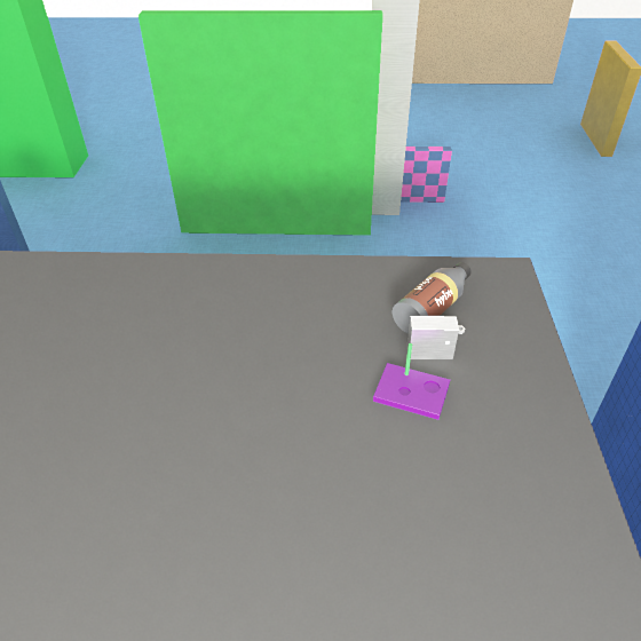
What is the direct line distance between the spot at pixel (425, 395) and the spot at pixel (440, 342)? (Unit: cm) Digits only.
9.0
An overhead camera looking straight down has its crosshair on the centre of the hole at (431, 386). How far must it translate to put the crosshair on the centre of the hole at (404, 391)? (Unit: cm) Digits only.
4.1
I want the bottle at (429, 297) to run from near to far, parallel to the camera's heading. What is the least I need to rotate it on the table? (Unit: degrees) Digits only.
42
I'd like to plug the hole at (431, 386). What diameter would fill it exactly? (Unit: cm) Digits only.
2.4
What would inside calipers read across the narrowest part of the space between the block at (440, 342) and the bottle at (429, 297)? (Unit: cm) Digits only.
1.0
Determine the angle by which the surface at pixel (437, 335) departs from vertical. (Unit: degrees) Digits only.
1
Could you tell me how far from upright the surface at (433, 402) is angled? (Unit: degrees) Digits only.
90
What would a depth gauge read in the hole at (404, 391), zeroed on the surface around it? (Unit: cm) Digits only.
0.4
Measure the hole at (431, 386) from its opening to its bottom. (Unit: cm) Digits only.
0.4
